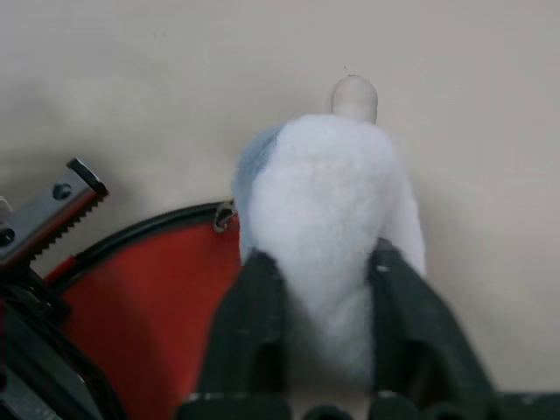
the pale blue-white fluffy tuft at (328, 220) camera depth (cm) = 7.5
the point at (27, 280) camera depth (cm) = 12.8
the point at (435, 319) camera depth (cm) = 6.5
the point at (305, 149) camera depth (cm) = 8.0
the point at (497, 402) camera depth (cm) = 5.5
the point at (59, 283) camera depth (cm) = 16.2
